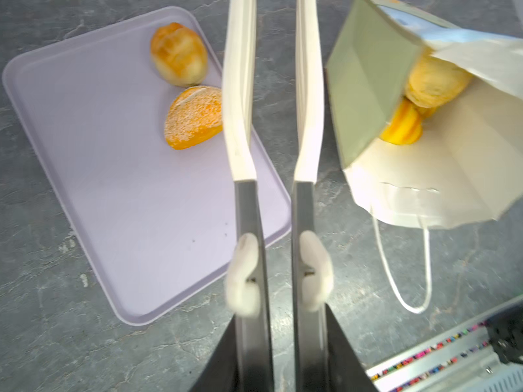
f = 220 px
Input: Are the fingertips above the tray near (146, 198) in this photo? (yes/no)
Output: No.
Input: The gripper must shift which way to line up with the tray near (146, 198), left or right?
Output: Left.
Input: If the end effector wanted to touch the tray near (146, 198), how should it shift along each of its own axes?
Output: 18.3 cm to the left, then 5.9 cm down, then 21.8 cm forward.
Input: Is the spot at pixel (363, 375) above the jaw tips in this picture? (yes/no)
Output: No.
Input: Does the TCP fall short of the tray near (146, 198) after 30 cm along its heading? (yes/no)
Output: No.
